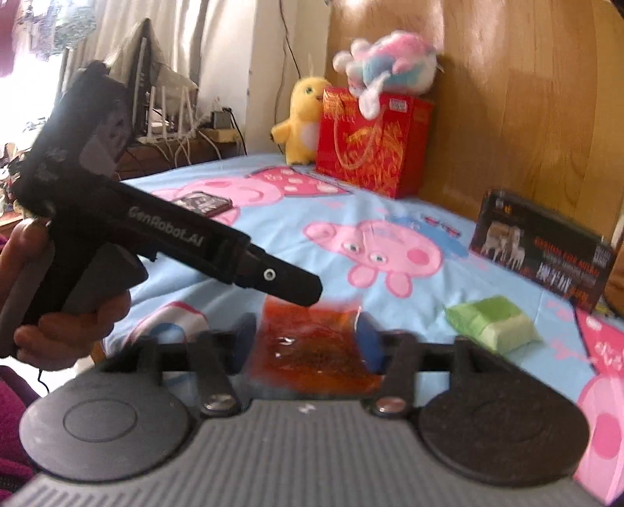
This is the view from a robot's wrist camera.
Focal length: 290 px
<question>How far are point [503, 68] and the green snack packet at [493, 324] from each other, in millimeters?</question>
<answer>465 mm.</answer>
